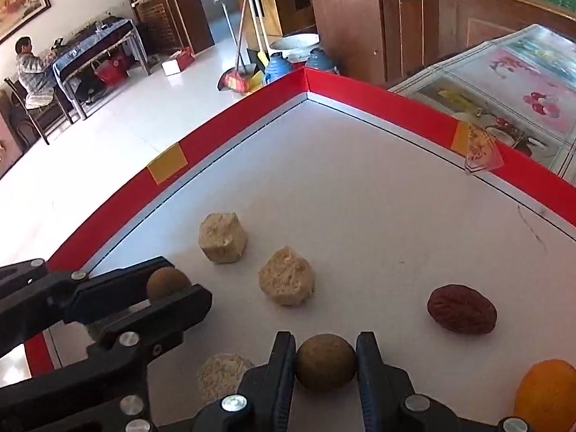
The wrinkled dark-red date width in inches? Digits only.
0.7
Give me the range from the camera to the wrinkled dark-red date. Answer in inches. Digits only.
4.7
